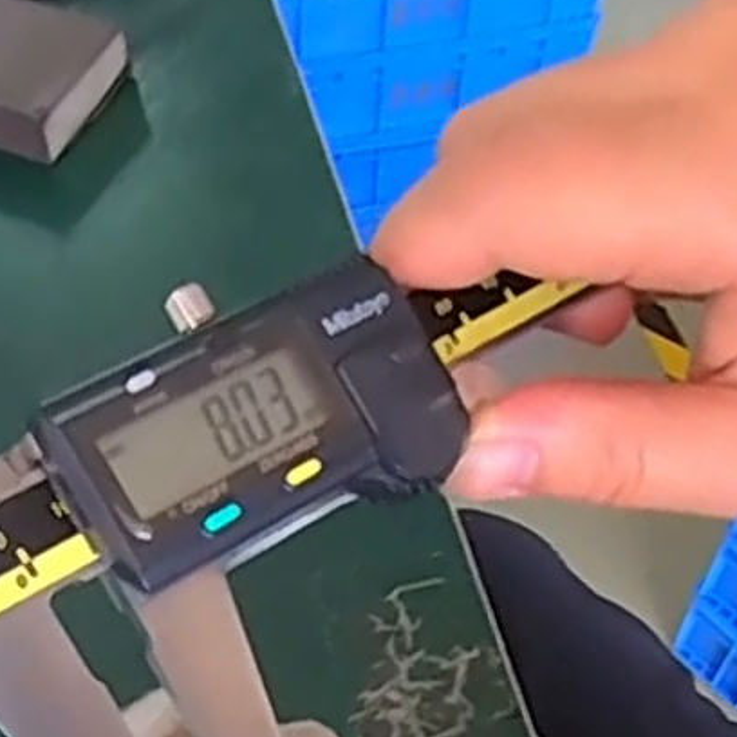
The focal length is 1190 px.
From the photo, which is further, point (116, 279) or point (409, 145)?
point (409, 145)

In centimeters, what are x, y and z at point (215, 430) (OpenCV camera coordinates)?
(-2.1, 0.9, 16.4)

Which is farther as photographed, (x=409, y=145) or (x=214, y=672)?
(x=409, y=145)

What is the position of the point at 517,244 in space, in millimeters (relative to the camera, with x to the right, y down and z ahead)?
(21, -17, 181)

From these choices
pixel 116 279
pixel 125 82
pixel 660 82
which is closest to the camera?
pixel 660 82

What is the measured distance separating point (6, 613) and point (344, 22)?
1160mm

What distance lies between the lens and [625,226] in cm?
17.6

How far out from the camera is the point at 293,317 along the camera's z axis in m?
0.172

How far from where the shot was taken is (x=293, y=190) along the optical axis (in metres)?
0.507

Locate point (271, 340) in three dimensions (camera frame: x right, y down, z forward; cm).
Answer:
(-1.4, -0.4, 17.0)

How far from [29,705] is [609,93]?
11.8cm

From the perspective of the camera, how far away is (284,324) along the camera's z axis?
17.1 centimetres

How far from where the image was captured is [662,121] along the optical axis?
0.575 feet

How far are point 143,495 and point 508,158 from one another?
73 mm

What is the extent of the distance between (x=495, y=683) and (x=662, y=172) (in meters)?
0.227

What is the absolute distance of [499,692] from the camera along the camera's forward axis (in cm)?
36.0

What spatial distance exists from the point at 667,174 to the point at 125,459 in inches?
3.27

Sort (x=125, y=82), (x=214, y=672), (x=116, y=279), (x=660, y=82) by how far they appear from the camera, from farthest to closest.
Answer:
(x=125, y=82) → (x=116, y=279) → (x=660, y=82) → (x=214, y=672)

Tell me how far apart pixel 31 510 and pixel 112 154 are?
1.289 feet

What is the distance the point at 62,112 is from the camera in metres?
0.509

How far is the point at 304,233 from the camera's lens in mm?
495

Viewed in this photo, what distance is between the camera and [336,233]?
496 mm

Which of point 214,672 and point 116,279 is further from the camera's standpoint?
point 116,279
